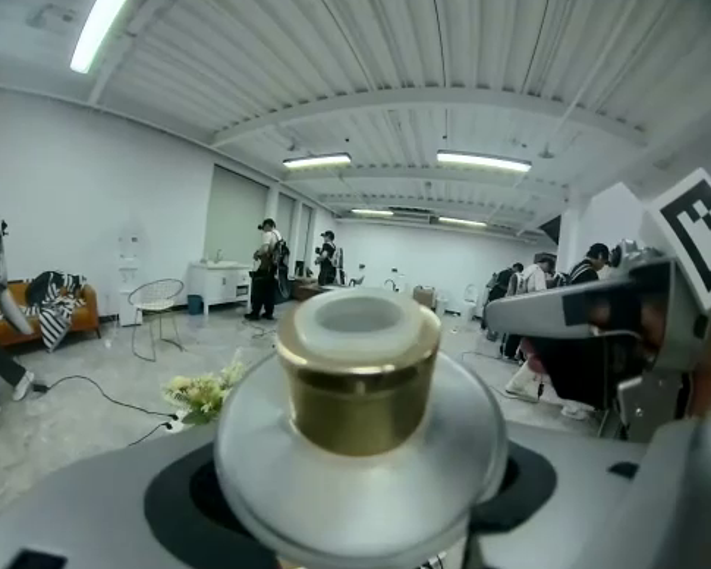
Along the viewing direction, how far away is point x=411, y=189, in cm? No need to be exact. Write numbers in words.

four hundred seventy-three centimetres

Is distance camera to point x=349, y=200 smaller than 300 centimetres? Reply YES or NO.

NO

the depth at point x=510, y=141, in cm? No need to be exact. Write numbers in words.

two hundred twenty-three centimetres

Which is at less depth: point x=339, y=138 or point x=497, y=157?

point x=497, y=157

